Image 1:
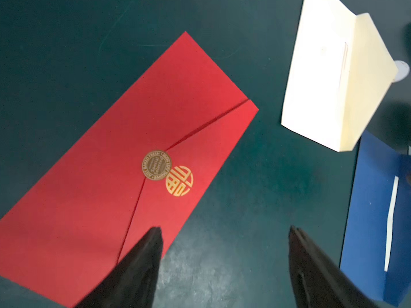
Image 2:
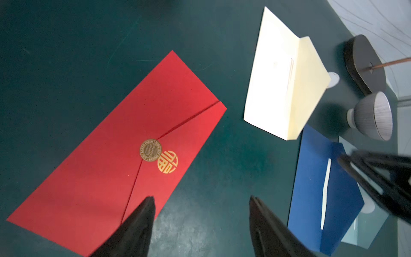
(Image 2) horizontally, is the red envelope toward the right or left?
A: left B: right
A
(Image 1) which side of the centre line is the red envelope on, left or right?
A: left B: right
A
